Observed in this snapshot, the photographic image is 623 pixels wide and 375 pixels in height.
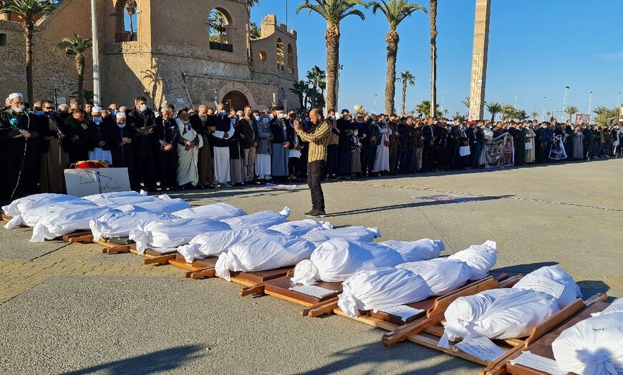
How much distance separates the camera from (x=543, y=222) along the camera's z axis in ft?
31.5

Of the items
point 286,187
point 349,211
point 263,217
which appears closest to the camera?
point 263,217

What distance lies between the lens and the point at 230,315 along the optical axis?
4738mm

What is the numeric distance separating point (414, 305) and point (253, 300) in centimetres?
152

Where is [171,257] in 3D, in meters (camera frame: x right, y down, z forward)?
(-1.66, 0.83, 6.42)

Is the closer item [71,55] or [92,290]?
[92,290]

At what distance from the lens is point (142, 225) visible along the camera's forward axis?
22.9ft

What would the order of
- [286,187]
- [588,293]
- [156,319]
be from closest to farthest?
1. [156,319]
2. [588,293]
3. [286,187]

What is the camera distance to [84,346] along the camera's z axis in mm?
4035

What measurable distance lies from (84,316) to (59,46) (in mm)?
34433

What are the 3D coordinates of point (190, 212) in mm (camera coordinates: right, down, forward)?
(-1708, 360, 7672)

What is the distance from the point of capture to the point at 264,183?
49.2ft

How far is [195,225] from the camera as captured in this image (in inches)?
265

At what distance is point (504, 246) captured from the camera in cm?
763

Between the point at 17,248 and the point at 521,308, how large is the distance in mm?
6116

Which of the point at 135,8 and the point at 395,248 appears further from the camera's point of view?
the point at 135,8

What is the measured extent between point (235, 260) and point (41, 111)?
306 inches

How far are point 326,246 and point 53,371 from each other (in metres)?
2.69

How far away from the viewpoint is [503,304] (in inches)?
168

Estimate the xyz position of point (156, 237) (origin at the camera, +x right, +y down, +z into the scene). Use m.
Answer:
(-1.87, 0.60, 6.54)

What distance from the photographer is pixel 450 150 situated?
2156cm

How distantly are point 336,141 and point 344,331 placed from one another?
581 centimetres

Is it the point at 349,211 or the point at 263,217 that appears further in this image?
the point at 349,211
